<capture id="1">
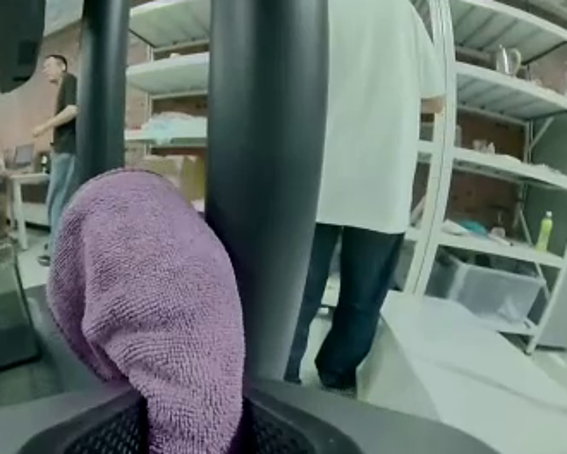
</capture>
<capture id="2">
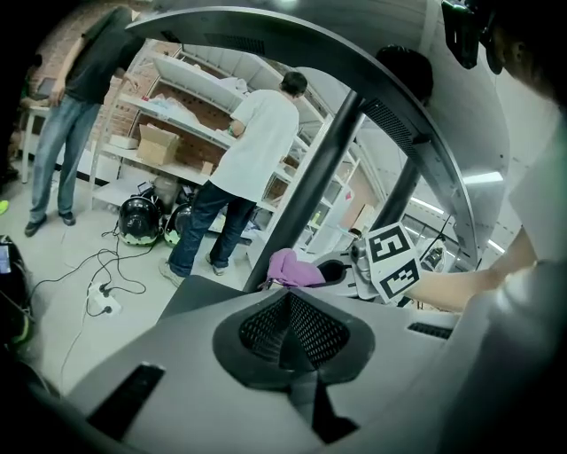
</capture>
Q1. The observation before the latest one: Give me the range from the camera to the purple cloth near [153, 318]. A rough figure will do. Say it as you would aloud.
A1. Eight centimetres.

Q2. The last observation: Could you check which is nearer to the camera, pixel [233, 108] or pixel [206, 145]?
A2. Pixel [233, 108].

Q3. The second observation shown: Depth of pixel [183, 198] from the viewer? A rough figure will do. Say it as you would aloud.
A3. One hundred three centimetres.

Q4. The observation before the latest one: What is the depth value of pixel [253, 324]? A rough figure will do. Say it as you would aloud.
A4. Eleven centimetres.

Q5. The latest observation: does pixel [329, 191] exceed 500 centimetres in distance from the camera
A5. No.

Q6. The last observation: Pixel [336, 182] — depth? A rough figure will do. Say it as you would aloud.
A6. Two hundred twenty-eight centimetres.

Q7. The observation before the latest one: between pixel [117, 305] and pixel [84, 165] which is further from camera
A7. Pixel [84, 165].

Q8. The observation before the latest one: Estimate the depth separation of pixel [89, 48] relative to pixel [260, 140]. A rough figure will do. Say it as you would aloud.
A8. Eight centimetres.

